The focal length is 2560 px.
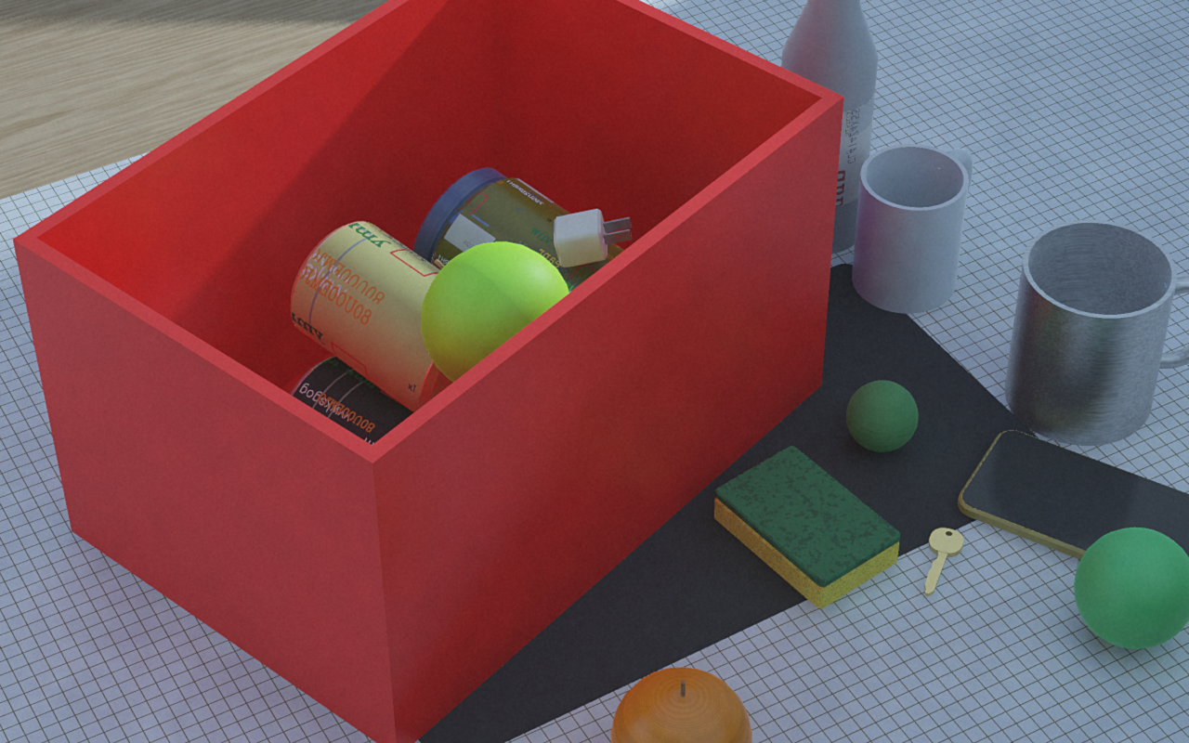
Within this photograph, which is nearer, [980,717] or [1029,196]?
[980,717]

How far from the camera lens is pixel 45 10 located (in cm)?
301.0

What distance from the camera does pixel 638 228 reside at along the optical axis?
1.60 m

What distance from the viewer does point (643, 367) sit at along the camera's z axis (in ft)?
4.54

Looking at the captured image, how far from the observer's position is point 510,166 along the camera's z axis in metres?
1.65

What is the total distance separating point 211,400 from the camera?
1.29 metres

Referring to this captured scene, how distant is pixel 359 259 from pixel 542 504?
0.18 meters

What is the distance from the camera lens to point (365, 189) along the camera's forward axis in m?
1.55

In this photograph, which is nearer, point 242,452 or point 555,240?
point 242,452

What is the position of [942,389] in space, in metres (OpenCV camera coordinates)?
(0.214, 0.011, 1.575)

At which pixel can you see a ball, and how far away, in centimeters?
(881, 416), 150.5 centimeters

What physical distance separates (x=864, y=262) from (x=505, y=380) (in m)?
0.41

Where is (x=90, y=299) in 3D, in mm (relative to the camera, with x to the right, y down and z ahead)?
(-259, -37, 1317)

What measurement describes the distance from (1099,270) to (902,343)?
13.2cm

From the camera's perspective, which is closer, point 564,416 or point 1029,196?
point 564,416

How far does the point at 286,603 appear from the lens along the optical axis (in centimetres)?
135.4

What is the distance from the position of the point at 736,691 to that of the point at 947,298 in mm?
357

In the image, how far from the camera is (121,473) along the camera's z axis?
140.2 cm

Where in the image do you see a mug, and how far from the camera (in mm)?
[910,227], 1580 mm
